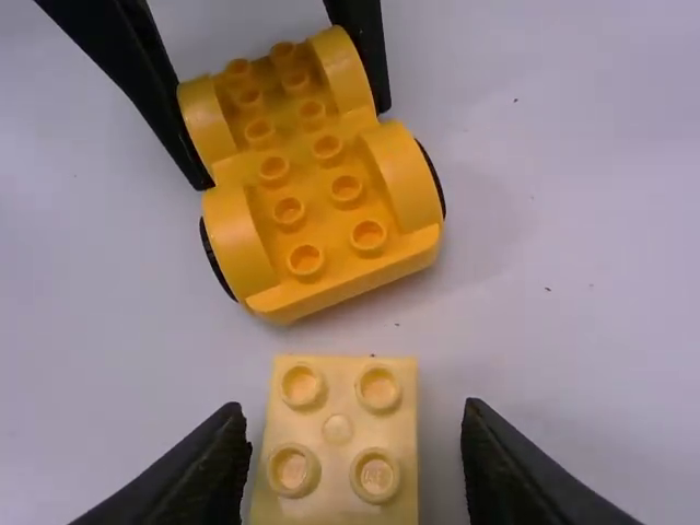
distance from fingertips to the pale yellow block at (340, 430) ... 8 mm
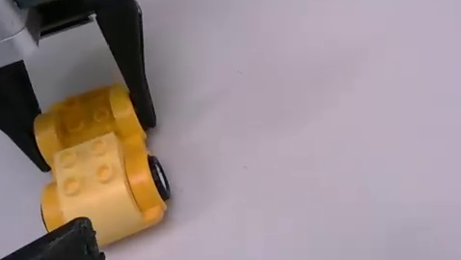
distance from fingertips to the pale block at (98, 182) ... 129 mm
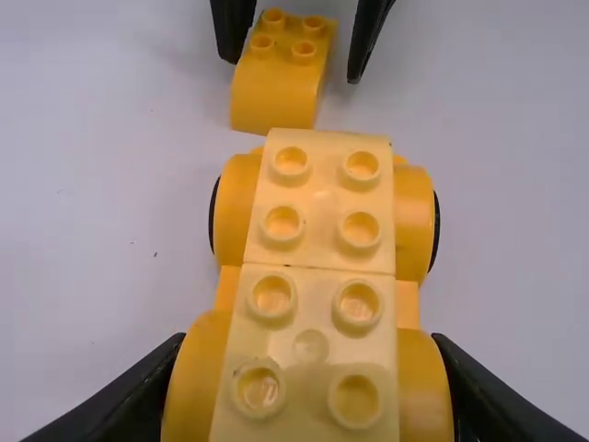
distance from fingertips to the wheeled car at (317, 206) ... 41 mm
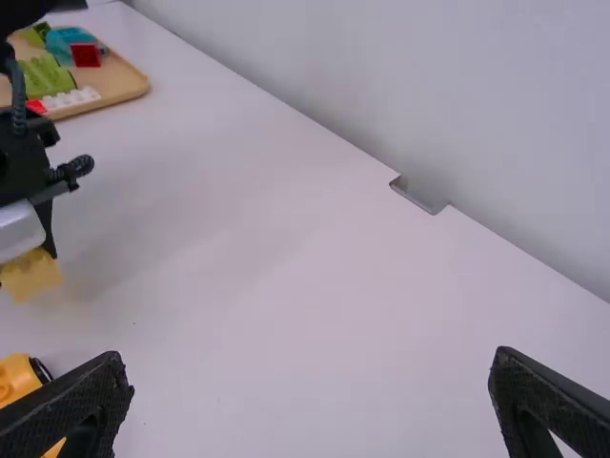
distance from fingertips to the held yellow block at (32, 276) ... 256 mm
